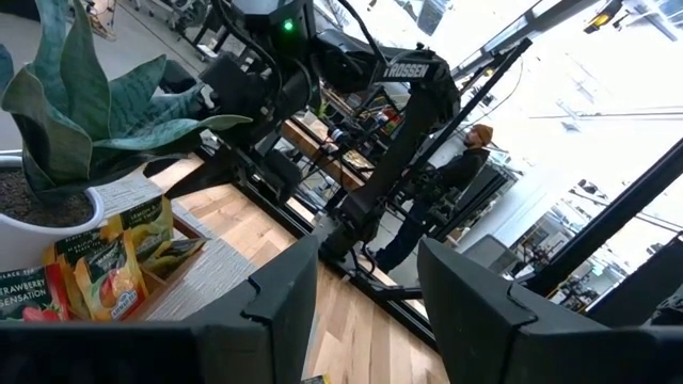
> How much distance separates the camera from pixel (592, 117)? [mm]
roughly 4220 millimeters
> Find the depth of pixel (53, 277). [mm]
roughly 252 millimeters
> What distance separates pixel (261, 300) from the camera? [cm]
roughly 6.6 centimeters
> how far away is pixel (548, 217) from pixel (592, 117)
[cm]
roughly 132.7 centimeters
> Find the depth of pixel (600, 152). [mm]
roughly 4208 millimeters
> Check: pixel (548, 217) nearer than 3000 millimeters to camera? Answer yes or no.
no
